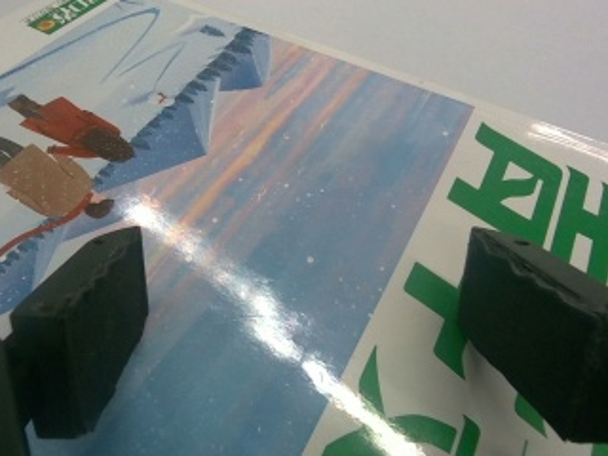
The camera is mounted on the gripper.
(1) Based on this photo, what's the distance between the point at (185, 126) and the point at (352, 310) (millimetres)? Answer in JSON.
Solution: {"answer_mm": 81}
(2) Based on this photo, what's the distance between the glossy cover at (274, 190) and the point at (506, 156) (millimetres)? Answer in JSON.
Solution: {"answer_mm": 75}
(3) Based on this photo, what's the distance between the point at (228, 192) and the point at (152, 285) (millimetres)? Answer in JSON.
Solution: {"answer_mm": 35}
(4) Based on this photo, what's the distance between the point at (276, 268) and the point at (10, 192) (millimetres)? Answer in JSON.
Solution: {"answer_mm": 83}
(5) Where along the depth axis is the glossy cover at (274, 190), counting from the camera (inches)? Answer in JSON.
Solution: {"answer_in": 4.8}
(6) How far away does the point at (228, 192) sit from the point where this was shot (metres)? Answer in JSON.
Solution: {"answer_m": 0.121}
